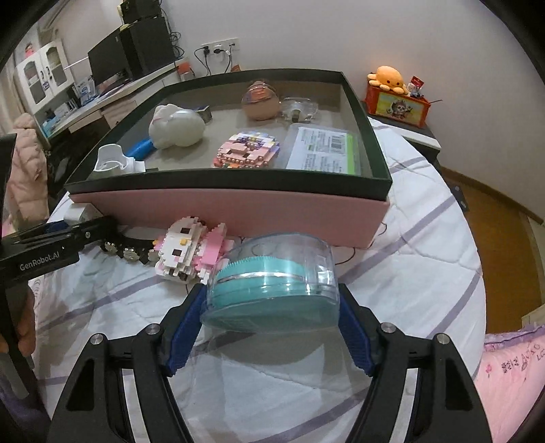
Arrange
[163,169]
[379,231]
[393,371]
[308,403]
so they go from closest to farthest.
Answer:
[393,371] < [308,403] < [379,231] < [163,169]

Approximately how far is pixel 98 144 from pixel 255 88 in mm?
199

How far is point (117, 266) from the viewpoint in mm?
141

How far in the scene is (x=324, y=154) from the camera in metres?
0.13

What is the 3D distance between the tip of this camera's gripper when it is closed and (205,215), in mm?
63

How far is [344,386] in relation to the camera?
0.08m

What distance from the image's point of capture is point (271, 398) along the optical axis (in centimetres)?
8.5

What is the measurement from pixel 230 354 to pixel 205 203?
0.09 m

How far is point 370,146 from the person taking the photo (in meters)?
0.12

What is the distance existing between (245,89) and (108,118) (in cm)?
110.8

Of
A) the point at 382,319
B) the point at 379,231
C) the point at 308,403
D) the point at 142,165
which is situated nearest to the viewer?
the point at 308,403

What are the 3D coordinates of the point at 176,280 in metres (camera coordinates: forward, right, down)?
(0.124, -0.059, 0.030)

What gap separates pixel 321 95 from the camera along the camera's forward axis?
0.23 meters

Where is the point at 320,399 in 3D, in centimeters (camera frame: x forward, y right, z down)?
(8.2, 2.7, 8.7)

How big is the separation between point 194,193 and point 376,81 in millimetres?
1073

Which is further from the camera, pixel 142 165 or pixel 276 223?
pixel 142 165

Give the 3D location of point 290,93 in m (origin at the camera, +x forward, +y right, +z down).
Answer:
(0.242, 0.030, -0.194)

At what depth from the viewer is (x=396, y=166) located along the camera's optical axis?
171mm

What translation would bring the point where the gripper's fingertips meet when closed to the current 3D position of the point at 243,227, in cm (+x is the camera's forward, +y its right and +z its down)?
(0.5, -1.7, -4.0)

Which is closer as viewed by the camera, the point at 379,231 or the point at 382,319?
the point at 382,319

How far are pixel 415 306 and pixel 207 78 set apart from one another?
35.5 centimetres

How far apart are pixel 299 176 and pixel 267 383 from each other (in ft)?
0.35

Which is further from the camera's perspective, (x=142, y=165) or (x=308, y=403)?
(x=142, y=165)

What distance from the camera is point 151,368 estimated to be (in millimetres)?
49

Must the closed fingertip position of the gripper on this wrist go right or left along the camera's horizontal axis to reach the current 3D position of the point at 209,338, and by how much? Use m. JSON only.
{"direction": "left", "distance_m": 0.035}

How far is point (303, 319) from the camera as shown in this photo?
0.09 metres

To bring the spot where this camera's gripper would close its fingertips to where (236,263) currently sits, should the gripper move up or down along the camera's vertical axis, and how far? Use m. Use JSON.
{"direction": "up", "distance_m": 0.024}
